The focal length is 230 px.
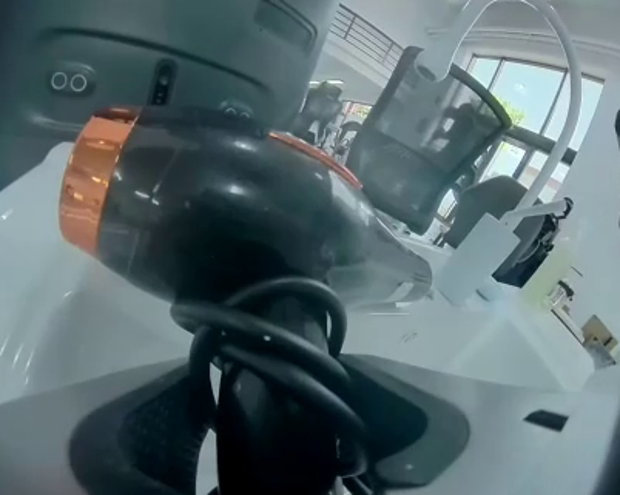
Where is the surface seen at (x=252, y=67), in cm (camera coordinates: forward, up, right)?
(28.1, 26.5, -7.9)

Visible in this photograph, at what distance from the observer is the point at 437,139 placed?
0.80 m

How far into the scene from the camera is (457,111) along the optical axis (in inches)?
27.42

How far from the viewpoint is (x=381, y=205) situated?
3.223 feet

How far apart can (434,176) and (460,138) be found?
0.630ft

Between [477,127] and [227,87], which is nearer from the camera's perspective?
[227,87]

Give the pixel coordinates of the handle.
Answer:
[275,464]

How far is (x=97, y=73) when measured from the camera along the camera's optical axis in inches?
6.50

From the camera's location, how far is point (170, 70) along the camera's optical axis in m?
0.22

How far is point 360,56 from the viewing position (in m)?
4.86

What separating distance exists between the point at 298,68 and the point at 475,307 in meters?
0.48

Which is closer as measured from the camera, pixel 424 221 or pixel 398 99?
pixel 398 99

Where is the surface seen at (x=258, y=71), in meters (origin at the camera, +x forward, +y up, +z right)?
(0.291, 0.264, -0.072)

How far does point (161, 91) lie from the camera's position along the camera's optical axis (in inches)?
8.96

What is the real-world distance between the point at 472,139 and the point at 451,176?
182 millimetres

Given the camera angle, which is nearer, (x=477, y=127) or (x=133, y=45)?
(x=133, y=45)

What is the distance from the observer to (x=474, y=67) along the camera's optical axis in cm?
467.9

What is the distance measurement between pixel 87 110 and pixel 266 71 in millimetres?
256
